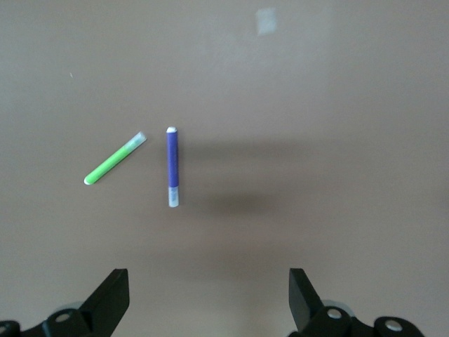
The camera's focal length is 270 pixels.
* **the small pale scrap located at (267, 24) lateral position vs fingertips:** 7 centimeters right
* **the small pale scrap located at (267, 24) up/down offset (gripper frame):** 25 centimeters up
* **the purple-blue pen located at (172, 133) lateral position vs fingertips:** 8 centimeters left
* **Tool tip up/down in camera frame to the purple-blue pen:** up
